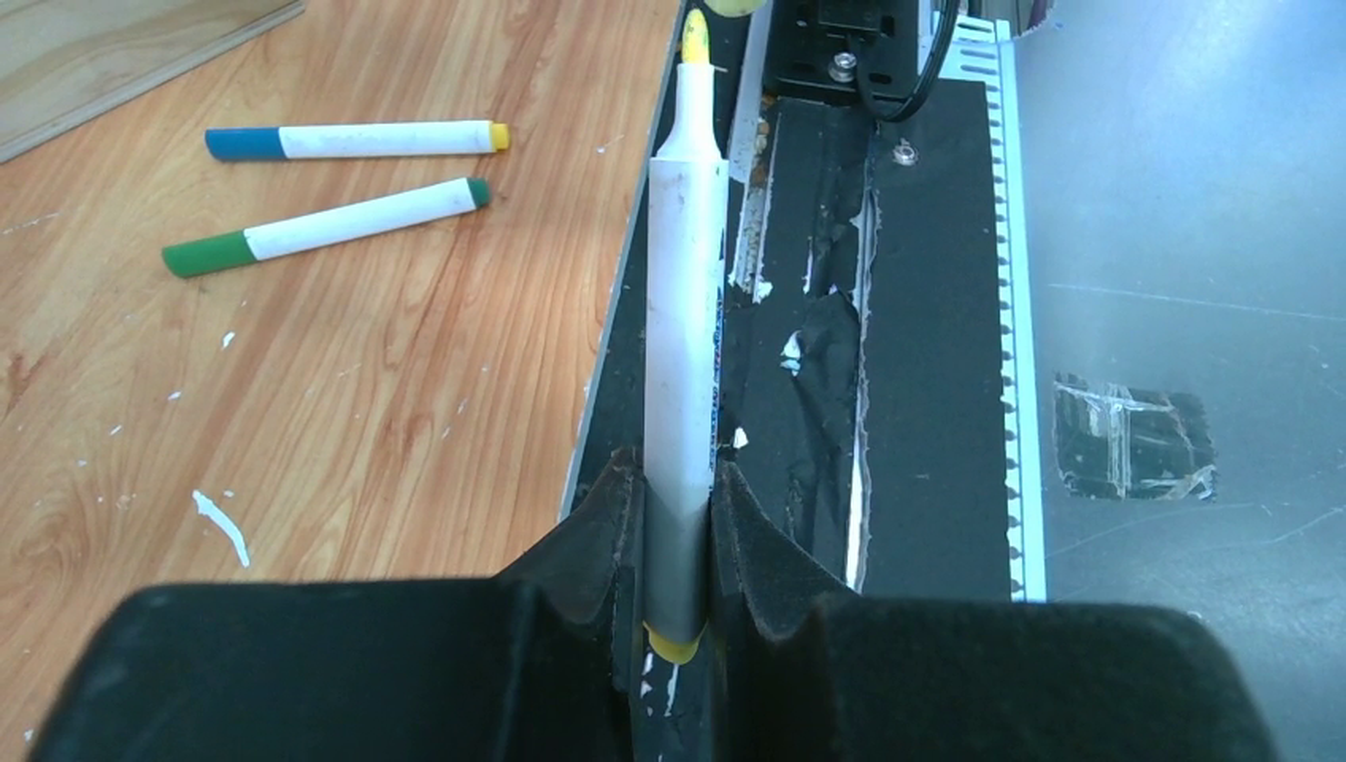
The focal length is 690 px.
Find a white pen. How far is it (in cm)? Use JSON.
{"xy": [686, 318], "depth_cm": 10.6}
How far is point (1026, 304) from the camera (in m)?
0.271
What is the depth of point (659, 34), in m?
0.327
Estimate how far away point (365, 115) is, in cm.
29.9
